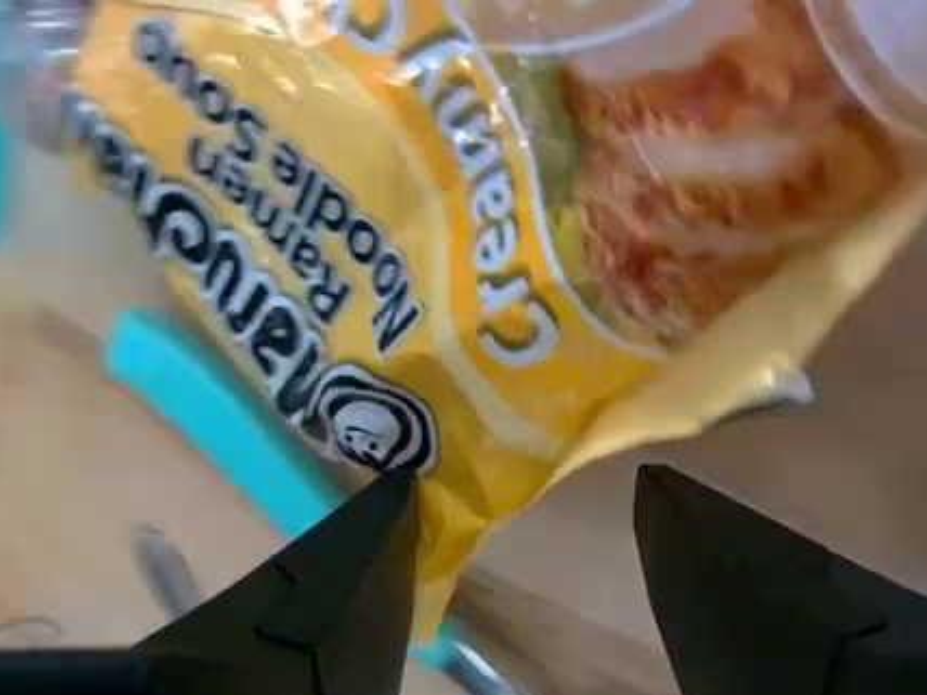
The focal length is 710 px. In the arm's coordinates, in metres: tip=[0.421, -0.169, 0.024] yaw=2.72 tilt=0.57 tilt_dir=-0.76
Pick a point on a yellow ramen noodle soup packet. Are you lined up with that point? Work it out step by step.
Yellow ramen noodle soup packet: pixel (499, 241)
Spot straight below the gripper: (541, 503)
Error right in the picture ≈ -0.002 m
Error up in the picture ≈ 0.039 m
Picture right, in the arm's axes = (cos(yaw), sin(yaw)) = (cos(2.72), sin(2.72)) = (-0.912, 0.409)
Picture up, in the arm's axes = (-sin(yaw), cos(yaw)) = (-0.409, -0.912)
Move = error right × picture right + error up × picture up = -0.002 × (-0.912, 0.409) + 0.039 × (-0.409, -0.912) = (-0.014, -0.036) m
Goal = tip + move = (0.421, -0.169) + (-0.014, -0.036) = (0.407, -0.205) m
Distance to move = √((-0.014)² + (-0.036)²) = 0.039 m
Lined up (within 0.02 m)? 0.039 ≥ 0.02, so no
